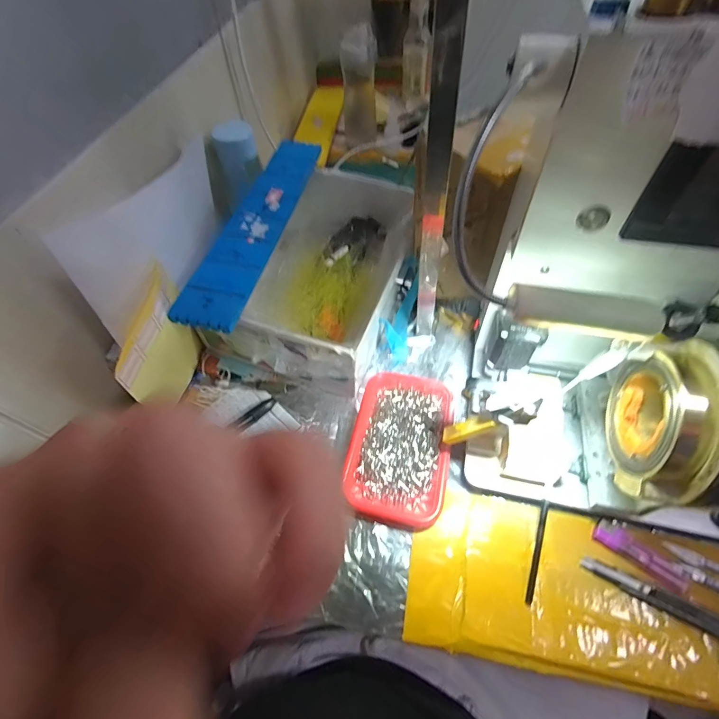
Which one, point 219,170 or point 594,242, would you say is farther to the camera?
point 219,170

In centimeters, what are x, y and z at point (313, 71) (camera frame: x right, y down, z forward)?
(-11.5, -72.3, 93.3)

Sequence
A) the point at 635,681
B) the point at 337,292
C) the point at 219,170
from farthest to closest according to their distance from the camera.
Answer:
the point at 219,170 > the point at 337,292 > the point at 635,681

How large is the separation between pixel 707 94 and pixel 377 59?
0.695 metres

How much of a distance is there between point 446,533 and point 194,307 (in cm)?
34.3

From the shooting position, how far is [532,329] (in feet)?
1.245

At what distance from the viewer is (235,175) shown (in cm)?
55.8

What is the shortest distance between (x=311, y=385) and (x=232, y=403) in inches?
4.09

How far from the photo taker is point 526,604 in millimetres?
335

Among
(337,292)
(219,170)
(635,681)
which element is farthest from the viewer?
(219,170)

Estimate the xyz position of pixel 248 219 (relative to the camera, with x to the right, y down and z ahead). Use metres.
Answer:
(-0.138, -0.174, 0.461)

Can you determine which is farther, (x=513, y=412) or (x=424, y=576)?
(x=424, y=576)

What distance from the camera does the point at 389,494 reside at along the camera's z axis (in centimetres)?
39.3

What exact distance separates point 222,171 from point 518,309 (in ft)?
1.728

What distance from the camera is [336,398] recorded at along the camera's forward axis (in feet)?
1.548

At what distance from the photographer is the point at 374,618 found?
340 millimetres

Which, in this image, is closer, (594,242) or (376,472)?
(594,242)

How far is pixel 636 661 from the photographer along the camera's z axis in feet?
1.031

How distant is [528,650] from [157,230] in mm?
531

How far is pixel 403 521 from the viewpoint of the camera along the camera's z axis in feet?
1.237

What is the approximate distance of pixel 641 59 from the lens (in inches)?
7.69

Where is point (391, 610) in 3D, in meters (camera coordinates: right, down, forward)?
(0.030, 0.232, 0.342)

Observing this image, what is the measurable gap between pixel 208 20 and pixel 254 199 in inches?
11.08
